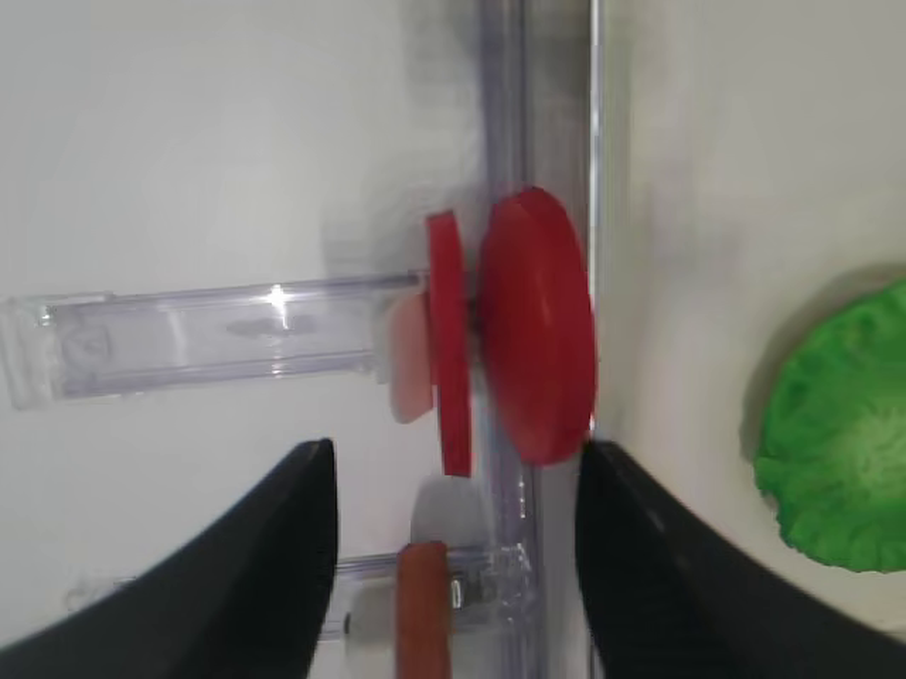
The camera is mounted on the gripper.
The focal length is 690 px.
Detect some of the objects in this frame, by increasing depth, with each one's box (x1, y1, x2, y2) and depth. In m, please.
- red plastic disc: [428, 212, 471, 477], 0.171 m
- red plastic disc: [478, 188, 597, 464], 0.182 m
- clear plastic rod: [0, 273, 423, 409], 0.247 m

